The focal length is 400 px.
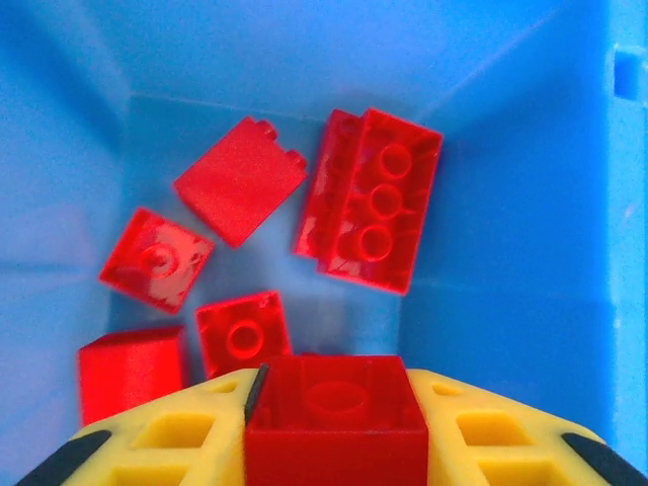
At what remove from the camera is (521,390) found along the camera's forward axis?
108mm

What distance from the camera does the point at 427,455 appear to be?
63mm

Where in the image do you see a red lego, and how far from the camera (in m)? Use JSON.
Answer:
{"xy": [334, 410], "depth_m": 0.070}

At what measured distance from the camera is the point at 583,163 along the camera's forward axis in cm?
9.4

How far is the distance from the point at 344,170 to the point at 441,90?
1.83 inches

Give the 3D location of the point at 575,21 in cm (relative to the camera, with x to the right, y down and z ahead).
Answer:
(6.2, -5.5, 9.8)

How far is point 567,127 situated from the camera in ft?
0.325

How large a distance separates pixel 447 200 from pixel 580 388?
0.261 ft

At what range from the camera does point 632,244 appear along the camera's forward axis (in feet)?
0.287

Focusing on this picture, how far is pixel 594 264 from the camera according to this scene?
89 millimetres

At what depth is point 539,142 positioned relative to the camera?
0.355 feet

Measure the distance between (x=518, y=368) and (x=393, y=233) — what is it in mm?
65

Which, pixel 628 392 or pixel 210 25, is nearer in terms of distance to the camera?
pixel 628 392

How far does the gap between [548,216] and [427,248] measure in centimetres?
6.3

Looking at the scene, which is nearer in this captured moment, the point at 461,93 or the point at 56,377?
the point at 56,377

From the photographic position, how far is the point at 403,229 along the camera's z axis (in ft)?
0.500

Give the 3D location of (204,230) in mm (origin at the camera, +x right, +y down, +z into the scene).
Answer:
(-52, -6, 167)

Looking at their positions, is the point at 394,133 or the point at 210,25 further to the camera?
the point at 394,133
